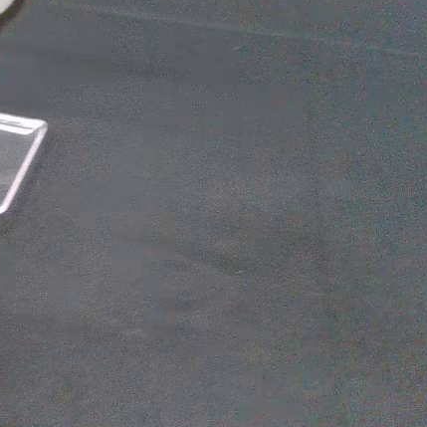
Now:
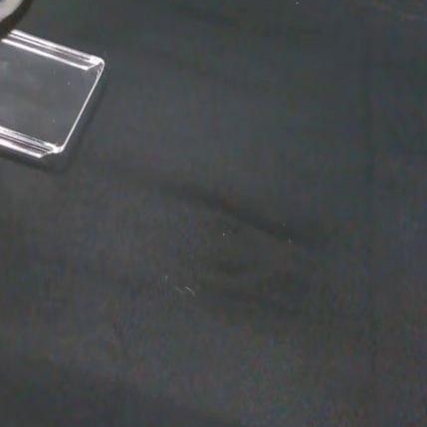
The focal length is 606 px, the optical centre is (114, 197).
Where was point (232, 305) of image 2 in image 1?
[183, 341]
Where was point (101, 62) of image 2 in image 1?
[43, 124]
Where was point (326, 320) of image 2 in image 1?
[281, 345]
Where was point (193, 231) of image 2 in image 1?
[140, 273]
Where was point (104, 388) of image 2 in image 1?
out of view
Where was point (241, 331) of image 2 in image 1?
[193, 367]
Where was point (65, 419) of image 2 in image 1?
out of view
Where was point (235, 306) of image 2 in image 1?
[186, 341]
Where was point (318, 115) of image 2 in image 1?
[258, 150]
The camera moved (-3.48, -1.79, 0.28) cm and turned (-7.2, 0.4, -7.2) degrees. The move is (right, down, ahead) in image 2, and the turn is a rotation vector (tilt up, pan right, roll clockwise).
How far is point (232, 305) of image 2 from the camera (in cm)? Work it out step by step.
In image 1: (183, 341)
Lens distortion: small
Corrected for the turn = (183, 341) rotated by (7.2, -0.4, 7.2) degrees = (164, 270)
Disparity in x = 164 − 232 = -68 px
Pixels from centre = 164 − 114 = 50 px
Depth = (focal length × move right − pixels from centre × move ahead) / disparity = (606 × (-3.48) − 50 × 0.28) / (-68) = (-2108.88 − 14) / (-68) = -2122.88 / (-68) = 31.2 cm
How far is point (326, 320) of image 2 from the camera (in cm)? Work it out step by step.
In image 1: (281, 345)
Lens distortion: small
Corrected for the turn = (281, 345) rotated by (7.2, -0.4, 7.2) degrees = (258, 285)
Disparity in x = 258 − 326 = -68 px
Pixels from centre = 258 − 114 = 144 px
Depth = (focal length × move right − pixels from centre × move ahead) / disparity = (606 × (-3.48) − 144 × 0.28) / (-68) = (-2108.88 − 40.32) / (-68) = -2149.2 / (-68) = 31.6 cm
